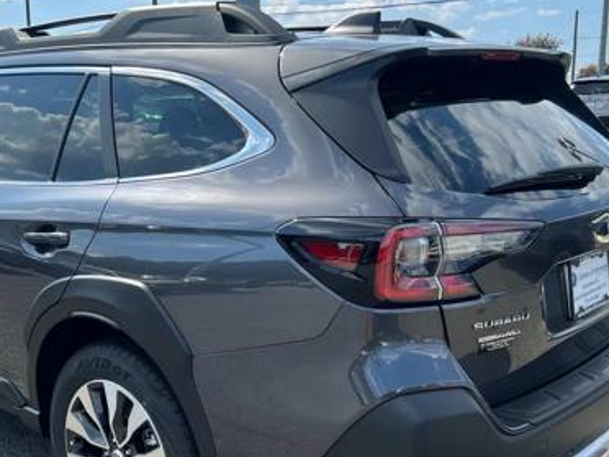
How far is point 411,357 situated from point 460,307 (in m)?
0.20

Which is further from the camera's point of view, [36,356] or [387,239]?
[36,356]

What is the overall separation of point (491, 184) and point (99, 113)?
1.40 m

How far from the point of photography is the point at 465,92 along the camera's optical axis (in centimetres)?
275

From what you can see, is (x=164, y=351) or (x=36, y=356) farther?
(x=36, y=356)

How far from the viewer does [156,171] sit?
2.71 metres

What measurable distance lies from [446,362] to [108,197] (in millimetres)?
1246

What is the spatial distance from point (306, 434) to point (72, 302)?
975mm

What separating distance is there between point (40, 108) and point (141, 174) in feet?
2.37

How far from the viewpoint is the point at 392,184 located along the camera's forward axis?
89.3 inches

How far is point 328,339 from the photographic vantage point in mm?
2190

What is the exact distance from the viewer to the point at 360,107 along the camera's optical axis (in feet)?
7.87

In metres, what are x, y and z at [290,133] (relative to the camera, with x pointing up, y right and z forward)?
(0.27, -0.04, 2.45)

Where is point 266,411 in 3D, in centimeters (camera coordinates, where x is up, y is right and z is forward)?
(-52, -11, 232)

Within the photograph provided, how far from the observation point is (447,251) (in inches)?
87.8

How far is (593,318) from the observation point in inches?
111

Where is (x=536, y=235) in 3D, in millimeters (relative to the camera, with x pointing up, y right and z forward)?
(-22, 652, 2435)

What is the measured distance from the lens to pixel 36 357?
297 centimetres

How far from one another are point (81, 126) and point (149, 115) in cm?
35

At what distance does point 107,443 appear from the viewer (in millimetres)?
2797

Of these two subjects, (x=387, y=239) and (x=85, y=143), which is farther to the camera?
(x=85, y=143)
